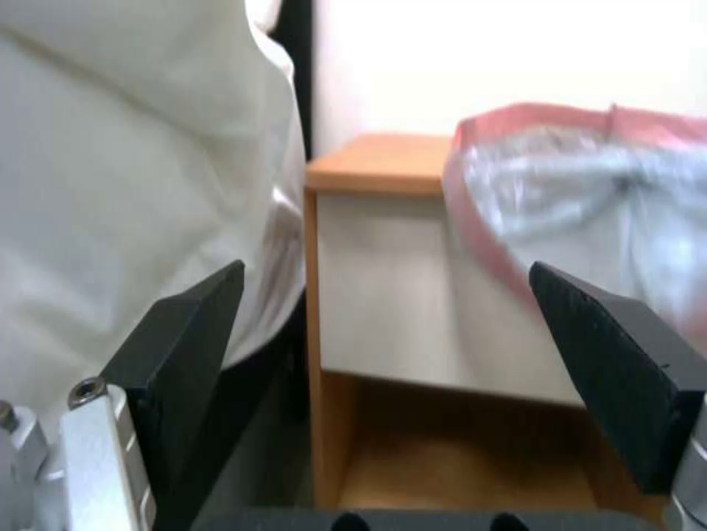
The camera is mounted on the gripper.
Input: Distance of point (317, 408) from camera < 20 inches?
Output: yep
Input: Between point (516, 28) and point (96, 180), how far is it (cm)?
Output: 59.7 centimetres
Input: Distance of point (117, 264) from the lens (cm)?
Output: 15.7 centimetres
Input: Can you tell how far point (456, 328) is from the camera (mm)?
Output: 345 millimetres
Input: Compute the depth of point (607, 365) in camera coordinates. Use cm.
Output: 9.0 centimetres
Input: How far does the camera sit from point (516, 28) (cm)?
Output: 55.3 centimetres
